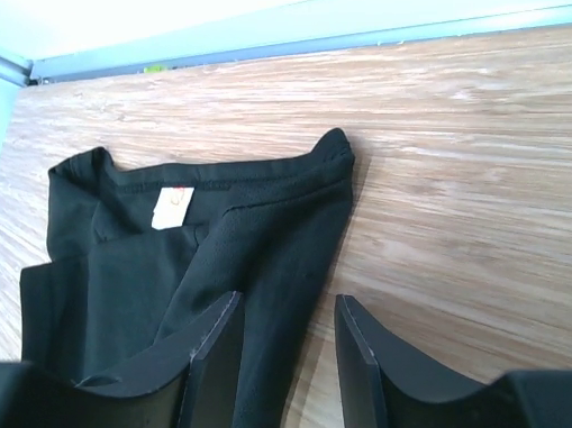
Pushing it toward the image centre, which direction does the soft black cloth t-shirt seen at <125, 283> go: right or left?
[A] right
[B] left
A
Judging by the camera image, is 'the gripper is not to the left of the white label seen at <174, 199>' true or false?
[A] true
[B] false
A
